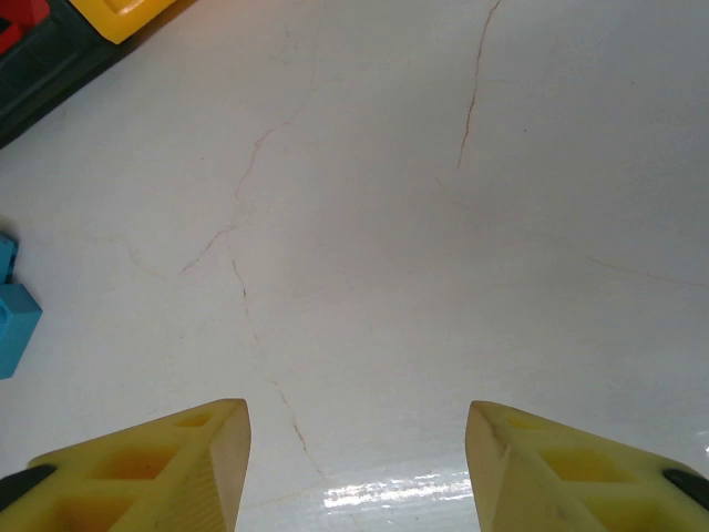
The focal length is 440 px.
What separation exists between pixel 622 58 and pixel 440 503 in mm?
187

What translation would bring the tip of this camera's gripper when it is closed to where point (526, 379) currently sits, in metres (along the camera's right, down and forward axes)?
(0.066, 0.010, 0.074)

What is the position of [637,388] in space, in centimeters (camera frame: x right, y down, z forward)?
(10.1, 4.3, 15.3)

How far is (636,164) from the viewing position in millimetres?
153

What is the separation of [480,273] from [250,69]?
0.155m

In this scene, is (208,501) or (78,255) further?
(78,255)

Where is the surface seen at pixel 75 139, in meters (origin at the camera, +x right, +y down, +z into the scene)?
(-0.183, -0.084, 0.285)

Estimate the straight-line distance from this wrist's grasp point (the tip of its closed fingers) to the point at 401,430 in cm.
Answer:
10.6

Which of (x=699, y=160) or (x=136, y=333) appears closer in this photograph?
(x=699, y=160)

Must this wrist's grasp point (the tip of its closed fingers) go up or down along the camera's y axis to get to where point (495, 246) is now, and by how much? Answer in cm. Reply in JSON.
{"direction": "up", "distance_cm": 4.1}

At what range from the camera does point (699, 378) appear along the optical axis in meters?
0.145

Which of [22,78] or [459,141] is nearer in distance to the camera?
[459,141]

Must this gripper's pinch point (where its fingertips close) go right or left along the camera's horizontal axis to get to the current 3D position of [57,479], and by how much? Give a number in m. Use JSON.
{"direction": "left", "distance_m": 0.043}

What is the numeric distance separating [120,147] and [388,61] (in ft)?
0.579

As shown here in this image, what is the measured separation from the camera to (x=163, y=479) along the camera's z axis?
61mm

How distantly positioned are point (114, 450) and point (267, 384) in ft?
0.505

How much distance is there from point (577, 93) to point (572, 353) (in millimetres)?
97

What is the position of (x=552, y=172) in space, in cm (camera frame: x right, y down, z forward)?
(7.6, -3.6, 16.4)

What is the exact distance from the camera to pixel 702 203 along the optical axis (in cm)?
14.5

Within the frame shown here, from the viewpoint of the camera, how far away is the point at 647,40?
0.151 meters

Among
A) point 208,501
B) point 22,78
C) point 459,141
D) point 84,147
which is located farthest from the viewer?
point 84,147

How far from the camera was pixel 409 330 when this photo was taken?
188 millimetres

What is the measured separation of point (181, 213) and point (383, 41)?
0.463ft

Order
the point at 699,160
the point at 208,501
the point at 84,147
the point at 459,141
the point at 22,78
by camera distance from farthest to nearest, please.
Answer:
1. the point at 84,147
2. the point at 22,78
3. the point at 459,141
4. the point at 699,160
5. the point at 208,501

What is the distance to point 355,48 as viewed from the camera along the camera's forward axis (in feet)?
0.652

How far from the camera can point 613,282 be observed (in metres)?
0.156

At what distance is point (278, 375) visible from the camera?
0.714 ft
